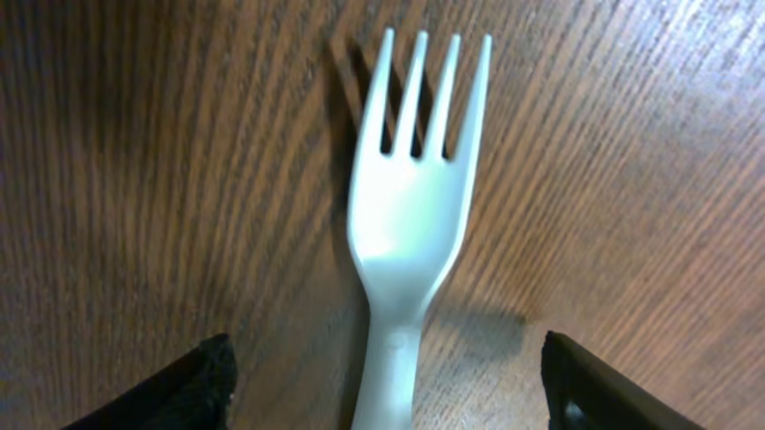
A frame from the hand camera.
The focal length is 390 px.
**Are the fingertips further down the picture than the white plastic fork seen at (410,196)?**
Yes.

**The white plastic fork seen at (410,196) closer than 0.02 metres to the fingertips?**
No.

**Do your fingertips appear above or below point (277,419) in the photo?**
Above.

